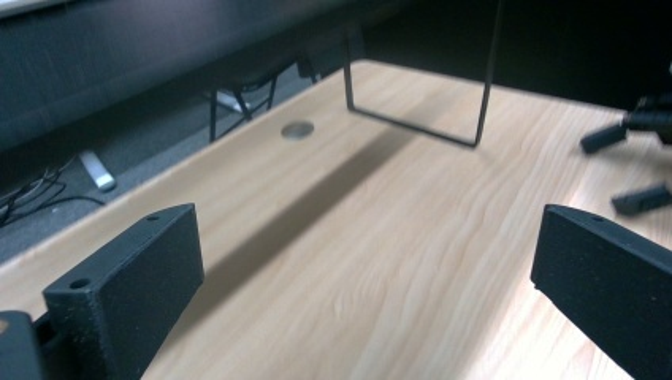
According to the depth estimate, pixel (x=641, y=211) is 27.8 cm from the camera.
